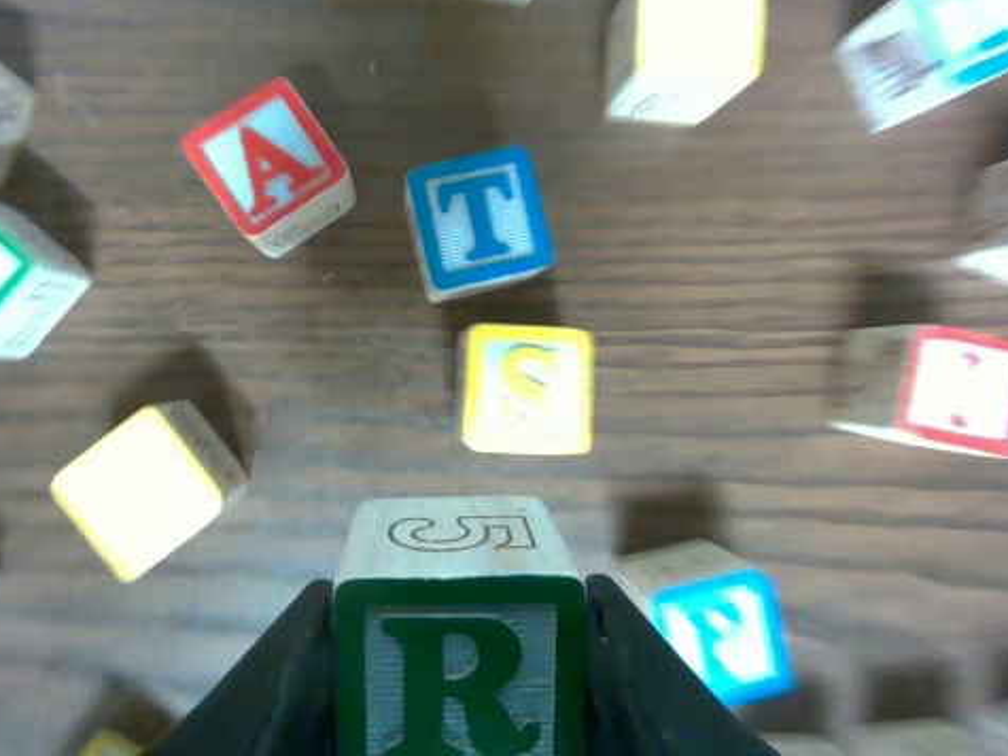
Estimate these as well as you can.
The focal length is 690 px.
Prompt: Verify: width of the yellowish cube near (529,362) > 67 millimetres? True or false?
Response: false

Prompt: Quick one: depth of the green cube near (457,593)? No need to be exact.
Response: roughly 80 millimetres

